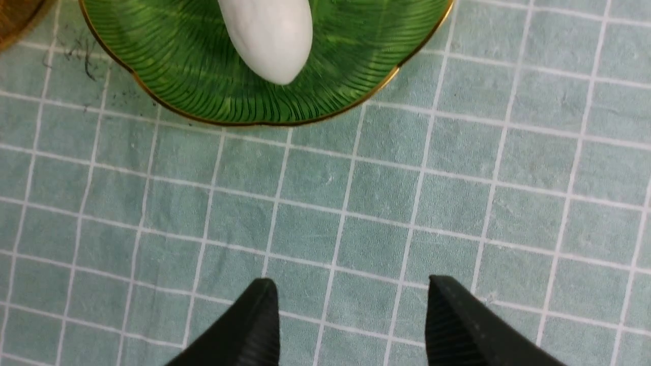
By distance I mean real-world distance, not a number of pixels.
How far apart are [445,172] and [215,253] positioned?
0.17 m

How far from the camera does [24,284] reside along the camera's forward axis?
352 mm

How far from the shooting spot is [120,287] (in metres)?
0.34

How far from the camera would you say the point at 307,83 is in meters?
0.32

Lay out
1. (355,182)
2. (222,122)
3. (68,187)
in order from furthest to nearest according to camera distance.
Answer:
(68,187), (355,182), (222,122)

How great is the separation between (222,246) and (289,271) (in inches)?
2.06

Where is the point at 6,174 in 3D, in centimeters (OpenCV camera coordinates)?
(-25.1, -1.3, 35.3)

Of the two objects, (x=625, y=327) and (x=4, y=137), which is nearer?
(x=625, y=327)

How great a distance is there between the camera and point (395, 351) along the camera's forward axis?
1.051 feet

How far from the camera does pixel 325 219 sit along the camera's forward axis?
325 mm

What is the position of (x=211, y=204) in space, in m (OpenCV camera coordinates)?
(-0.089, 0.009, 0.334)

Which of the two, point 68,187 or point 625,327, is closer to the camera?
point 625,327

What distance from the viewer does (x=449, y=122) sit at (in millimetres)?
314

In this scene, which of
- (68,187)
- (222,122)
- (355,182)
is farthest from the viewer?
(68,187)

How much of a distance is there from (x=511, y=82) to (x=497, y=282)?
13.4 centimetres

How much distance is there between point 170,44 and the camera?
0.33m

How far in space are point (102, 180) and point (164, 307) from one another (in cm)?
10.5

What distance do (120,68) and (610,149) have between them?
1.131 ft

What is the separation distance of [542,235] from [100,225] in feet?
1.03

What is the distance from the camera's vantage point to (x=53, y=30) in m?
0.35

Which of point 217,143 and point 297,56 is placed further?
point 217,143

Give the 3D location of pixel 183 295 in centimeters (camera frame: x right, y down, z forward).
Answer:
(-11.0, 7.6, 33.8)

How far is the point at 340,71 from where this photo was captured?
1.030 feet
